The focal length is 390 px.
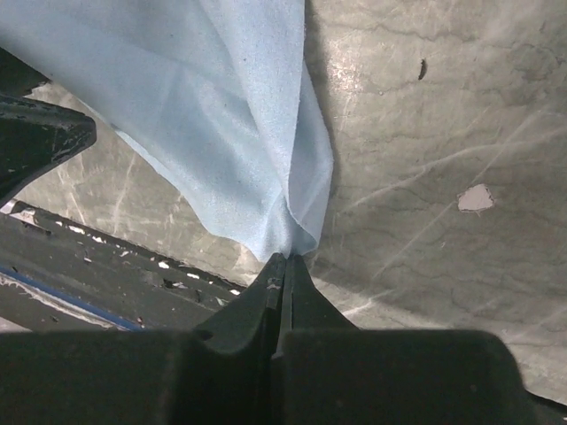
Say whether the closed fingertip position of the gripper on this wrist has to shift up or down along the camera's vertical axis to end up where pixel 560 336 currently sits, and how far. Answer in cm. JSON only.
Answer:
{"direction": "down", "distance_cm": 2.4}

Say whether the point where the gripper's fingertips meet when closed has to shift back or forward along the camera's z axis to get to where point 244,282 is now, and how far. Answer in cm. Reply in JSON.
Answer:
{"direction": "forward", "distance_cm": 2.2}

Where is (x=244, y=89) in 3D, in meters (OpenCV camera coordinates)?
(-0.011, -0.036, 0.114)

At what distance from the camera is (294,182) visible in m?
0.123

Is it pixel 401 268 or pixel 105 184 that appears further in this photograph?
pixel 105 184

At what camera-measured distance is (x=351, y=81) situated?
4.26 inches

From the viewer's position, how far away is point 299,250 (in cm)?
14.3

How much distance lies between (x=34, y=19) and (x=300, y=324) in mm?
119

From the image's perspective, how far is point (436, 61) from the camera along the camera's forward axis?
0.097 meters

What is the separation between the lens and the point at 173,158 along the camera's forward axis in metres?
0.135

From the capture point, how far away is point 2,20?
0.378ft

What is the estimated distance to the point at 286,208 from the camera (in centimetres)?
13.4

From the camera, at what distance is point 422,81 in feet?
0.331

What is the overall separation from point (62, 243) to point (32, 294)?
0.067 metres

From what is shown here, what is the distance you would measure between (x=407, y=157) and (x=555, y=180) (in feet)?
0.130

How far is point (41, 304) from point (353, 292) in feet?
0.694

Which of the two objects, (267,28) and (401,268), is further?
(401,268)

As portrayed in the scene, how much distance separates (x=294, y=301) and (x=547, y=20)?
8.7 centimetres

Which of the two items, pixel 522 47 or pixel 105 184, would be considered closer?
pixel 522 47

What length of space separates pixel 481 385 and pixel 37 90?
18.5cm

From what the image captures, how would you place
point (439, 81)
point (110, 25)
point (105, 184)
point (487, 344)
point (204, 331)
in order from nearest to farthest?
point (487, 344), point (204, 331), point (439, 81), point (110, 25), point (105, 184)

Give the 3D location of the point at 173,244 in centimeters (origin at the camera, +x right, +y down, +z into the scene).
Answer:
(-5.0, 1.5, 17.7)

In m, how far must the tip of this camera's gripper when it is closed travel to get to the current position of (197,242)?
0.044

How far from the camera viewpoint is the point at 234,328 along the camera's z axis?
0.077 metres

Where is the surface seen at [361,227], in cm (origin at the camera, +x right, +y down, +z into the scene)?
(2.7, 0.5, 13.3)

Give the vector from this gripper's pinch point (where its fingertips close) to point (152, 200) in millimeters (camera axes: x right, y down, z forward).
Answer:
(-57, -23, 17)

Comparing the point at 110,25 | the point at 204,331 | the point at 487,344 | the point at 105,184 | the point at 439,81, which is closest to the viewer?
the point at 487,344
